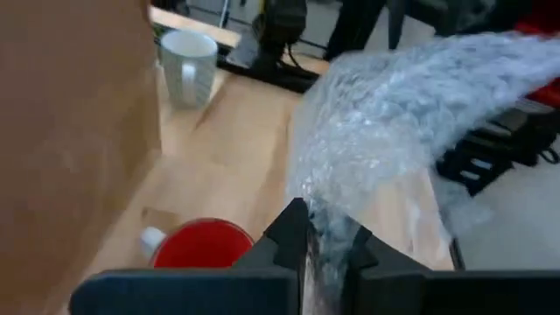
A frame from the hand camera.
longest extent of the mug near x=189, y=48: 12.4 cm
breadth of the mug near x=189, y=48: 7.8 cm
